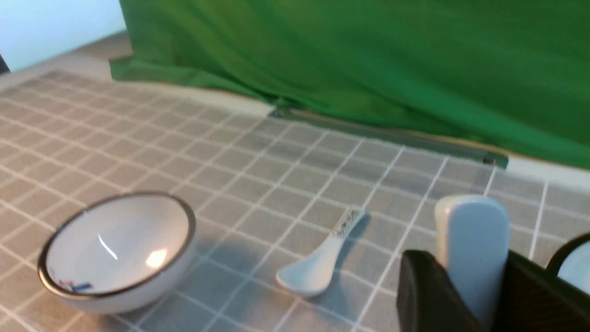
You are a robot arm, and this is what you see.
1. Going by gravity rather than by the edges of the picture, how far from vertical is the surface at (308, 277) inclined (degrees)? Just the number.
84
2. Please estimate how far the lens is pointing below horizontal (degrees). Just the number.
35
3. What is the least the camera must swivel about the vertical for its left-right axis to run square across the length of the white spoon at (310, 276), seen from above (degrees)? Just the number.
43
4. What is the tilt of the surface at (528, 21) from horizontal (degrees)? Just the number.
85
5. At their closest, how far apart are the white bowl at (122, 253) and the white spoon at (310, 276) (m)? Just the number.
0.061
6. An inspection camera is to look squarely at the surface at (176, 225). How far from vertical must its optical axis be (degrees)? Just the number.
46
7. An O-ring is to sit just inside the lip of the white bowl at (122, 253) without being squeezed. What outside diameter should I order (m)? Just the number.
0.103
